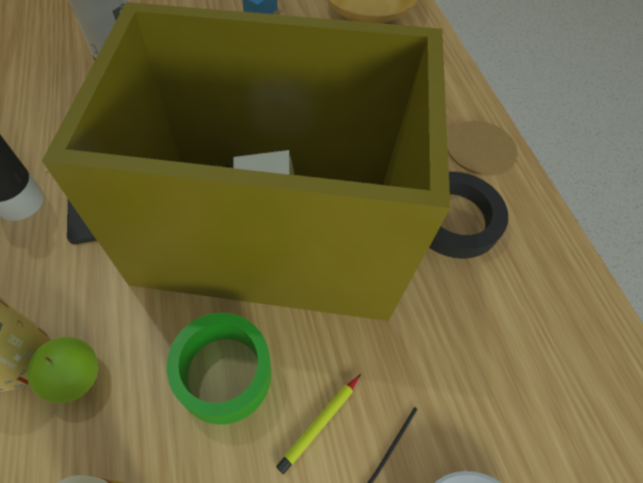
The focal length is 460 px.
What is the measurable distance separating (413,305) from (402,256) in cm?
15.4

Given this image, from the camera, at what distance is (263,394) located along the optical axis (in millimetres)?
447

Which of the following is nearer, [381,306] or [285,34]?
[285,34]

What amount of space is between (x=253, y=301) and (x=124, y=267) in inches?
5.66

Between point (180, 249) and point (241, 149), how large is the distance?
199mm

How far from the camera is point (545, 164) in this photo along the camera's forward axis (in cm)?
160.0

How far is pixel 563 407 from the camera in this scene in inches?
19.09

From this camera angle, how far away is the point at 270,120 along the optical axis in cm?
52.8

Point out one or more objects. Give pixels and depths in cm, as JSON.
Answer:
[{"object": "coaster", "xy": [481, 148], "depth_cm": 65.1}]

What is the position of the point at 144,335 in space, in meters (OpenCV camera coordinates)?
(-0.193, 0.103, 0.487)

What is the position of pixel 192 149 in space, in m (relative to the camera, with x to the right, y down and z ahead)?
(-0.168, -0.120, 0.584)

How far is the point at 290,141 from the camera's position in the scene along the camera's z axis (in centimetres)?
55.5

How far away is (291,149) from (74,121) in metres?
0.27

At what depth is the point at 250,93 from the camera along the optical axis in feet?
1.63

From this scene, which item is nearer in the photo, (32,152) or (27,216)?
(27,216)

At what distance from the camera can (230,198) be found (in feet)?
1.13

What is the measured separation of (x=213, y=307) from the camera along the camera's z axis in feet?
1.67

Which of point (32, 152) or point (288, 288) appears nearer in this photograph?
point (288, 288)
